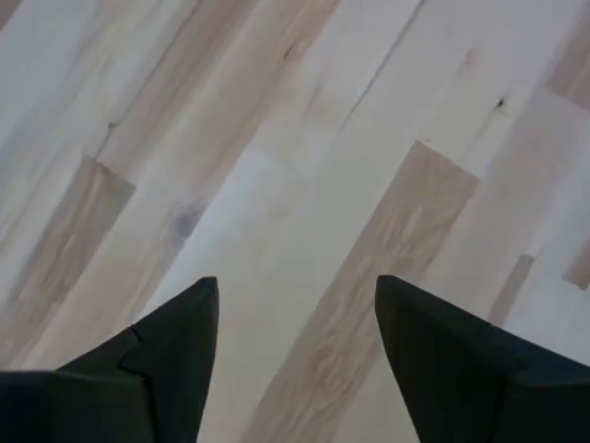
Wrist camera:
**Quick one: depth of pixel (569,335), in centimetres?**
Approx. 24.9 centimetres

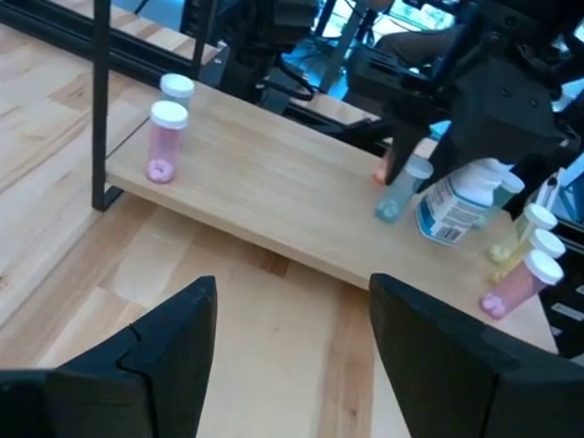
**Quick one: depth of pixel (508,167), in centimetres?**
Approx. 35.9 centimetres

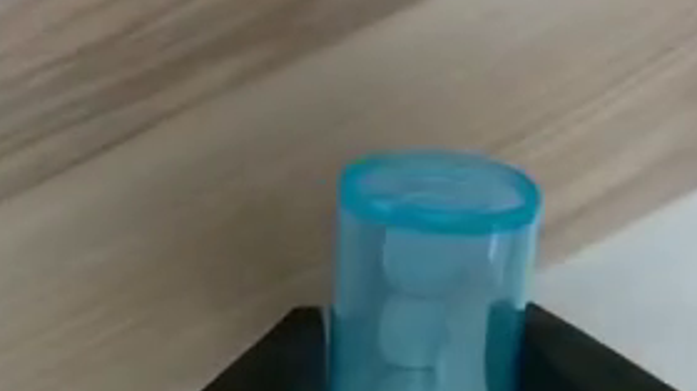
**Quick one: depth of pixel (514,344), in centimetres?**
Approx. 9.3 centimetres

